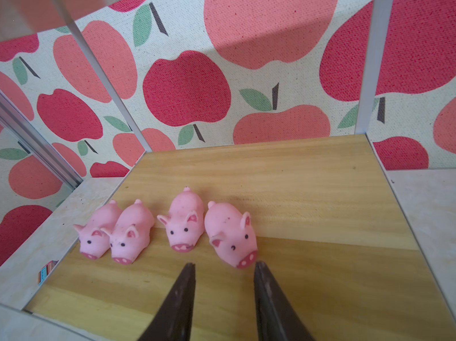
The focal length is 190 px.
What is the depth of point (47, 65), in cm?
40.9
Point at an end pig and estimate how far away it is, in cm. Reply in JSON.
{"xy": [229, 234], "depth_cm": 13.0}
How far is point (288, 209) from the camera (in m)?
0.16
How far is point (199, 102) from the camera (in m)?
0.39
